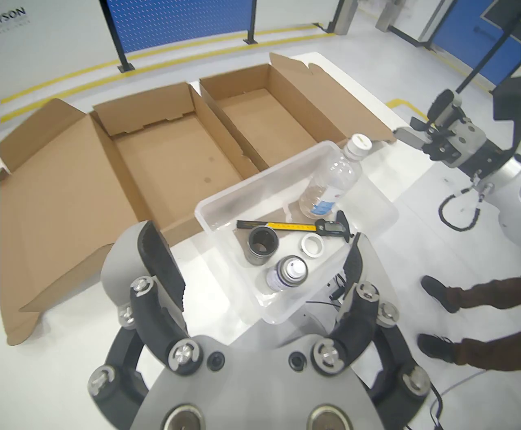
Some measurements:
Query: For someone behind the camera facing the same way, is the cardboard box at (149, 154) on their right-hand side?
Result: No.
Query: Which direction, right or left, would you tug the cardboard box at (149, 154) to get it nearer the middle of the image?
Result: Right.
